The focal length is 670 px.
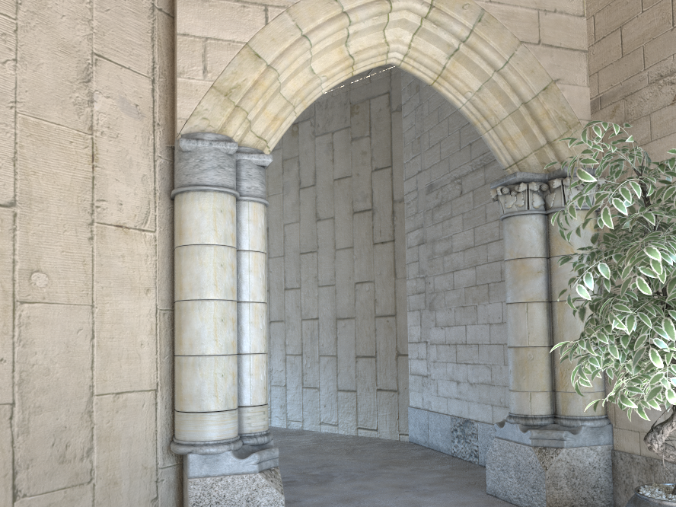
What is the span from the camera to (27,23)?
2.51m

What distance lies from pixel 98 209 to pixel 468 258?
2847 mm

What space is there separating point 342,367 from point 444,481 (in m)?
2.40

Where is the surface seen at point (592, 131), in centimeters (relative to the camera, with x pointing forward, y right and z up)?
(357, 134, 64)

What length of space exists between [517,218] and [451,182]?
160cm

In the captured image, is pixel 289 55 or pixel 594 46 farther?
pixel 594 46

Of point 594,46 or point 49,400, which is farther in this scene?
point 594,46

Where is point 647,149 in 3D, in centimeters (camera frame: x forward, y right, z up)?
(319, 146, 49)

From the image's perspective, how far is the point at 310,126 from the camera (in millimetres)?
6936

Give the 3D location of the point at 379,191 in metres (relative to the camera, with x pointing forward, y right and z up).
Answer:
(6.20, 0.38, 0.56)

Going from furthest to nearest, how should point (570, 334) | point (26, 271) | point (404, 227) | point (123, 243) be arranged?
1. point (404, 227)
2. point (570, 334)
3. point (123, 243)
4. point (26, 271)

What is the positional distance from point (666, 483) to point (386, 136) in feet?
14.1

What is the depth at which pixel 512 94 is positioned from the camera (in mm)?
3542

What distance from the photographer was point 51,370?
2447 millimetres

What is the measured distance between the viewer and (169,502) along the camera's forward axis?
287 centimetres

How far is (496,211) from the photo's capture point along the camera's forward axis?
4.47m

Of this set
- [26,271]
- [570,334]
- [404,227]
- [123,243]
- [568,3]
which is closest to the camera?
[26,271]

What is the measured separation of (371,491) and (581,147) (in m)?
2.23

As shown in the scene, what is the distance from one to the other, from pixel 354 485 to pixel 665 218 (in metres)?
2.30

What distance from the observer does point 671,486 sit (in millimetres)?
2392

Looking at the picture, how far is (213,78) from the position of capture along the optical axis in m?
3.01

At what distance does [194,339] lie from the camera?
110 inches
